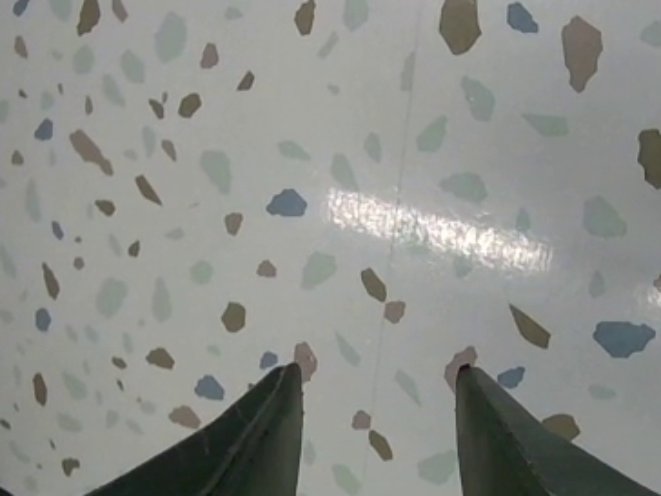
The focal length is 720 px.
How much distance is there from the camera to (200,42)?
293 millimetres

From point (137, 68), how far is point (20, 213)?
0.121 meters

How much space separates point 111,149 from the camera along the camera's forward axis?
33.5cm

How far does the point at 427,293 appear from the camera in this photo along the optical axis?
0.840ft

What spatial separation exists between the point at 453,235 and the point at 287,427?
136mm

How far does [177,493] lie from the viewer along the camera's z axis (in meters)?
0.082

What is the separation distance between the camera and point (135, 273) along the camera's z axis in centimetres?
34.4

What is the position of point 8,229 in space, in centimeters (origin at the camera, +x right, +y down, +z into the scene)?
(-17.2, -0.9, 39.5)

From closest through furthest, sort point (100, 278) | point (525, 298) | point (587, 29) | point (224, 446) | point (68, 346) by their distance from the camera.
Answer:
point (224, 446), point (587, 29), point (525, 298), point (100, 278), point (68, 346)

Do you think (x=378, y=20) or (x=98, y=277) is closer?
(x=378, y=20)

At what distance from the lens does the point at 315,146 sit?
0.271 metres

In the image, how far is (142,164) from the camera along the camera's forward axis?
32.6cm

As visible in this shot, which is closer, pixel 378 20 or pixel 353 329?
pixel 378 20

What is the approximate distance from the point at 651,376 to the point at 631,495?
153 mm

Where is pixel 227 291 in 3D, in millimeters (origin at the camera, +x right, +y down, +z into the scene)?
(-44, 19, 312)

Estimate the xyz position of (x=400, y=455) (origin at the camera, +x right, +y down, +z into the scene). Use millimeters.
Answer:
(28, 82, 278)

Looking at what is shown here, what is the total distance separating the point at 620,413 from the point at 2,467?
0.391 meters

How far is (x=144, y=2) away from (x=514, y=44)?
0.161 meters

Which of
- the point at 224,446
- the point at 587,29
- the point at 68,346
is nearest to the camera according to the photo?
the point at 224,446

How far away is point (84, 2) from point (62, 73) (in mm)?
36

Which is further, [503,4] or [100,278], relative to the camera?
[100,278]

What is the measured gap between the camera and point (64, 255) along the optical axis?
0.372 m

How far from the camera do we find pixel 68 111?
0.347 meters
